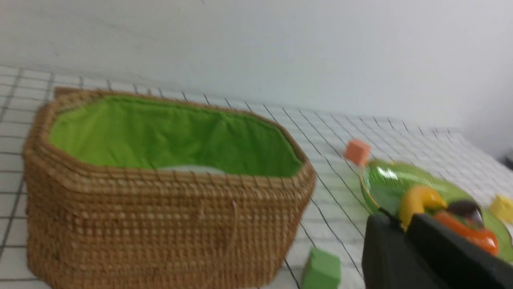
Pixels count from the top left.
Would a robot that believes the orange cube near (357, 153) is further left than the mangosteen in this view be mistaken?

no

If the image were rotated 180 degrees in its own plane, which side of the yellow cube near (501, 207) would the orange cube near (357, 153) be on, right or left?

right

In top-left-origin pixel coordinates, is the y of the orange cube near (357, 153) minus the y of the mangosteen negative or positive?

negative

